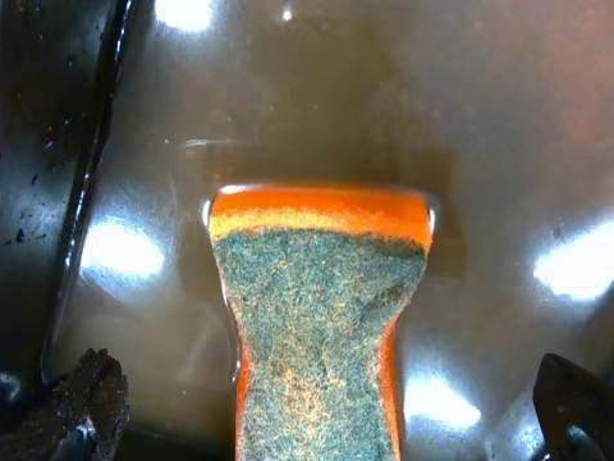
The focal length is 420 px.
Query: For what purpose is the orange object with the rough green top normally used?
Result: Scrubbing dishes and surfaces
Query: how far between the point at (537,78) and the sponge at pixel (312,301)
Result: Just about 8.1cm.
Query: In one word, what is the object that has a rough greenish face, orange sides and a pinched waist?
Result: Sponge
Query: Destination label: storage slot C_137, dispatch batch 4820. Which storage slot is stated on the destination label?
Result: Storage slot C_137
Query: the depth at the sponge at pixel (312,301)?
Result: Approximately 10.1cm.
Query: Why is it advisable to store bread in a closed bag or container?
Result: A closed bag or container slows the loss of moisture and keeps the bread from drying out.
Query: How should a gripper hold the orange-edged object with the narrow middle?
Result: It should be held gently by its narrow middle, since it is soft and may be wet.
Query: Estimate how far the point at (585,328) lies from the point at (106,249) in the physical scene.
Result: Approximately 15.3cm.
